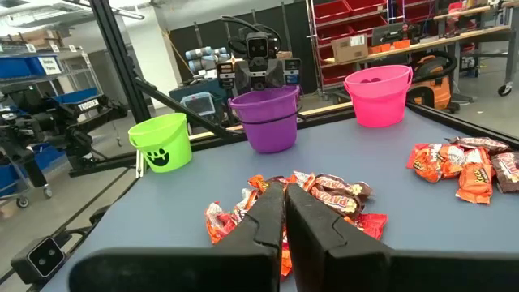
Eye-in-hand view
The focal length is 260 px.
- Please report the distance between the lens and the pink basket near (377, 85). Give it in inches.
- 22.8 in
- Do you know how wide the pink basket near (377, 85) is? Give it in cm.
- 12.2 cm
